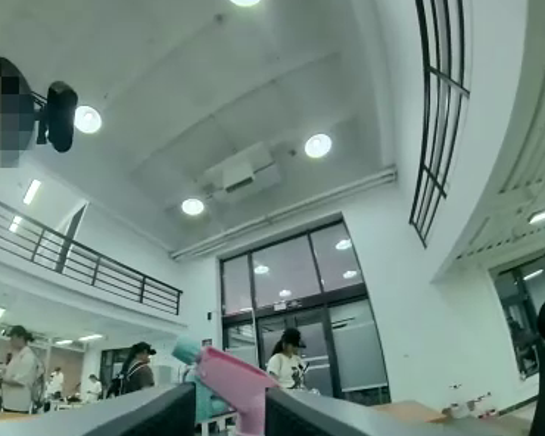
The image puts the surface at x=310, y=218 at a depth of 5.17 metres.
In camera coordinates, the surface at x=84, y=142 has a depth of 3.38 metres.
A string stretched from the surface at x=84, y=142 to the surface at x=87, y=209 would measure 1.44 metres.
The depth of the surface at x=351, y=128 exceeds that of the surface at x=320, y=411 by 4.43 metres.
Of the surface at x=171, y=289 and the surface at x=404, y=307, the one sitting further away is the surface at x=171, y=289.
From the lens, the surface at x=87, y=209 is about 3.85 metres away.
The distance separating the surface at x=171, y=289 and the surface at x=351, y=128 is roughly 5.34 metres.
